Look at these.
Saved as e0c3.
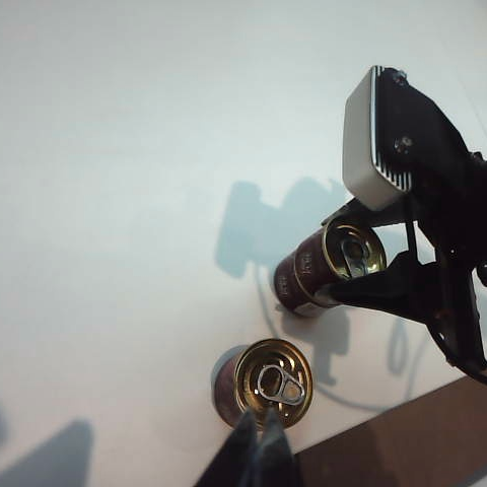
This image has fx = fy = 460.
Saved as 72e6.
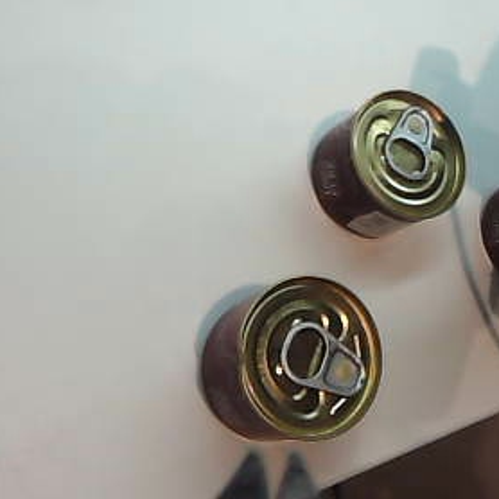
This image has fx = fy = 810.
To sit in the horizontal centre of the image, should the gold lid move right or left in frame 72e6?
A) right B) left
B)
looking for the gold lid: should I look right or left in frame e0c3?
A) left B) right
B)
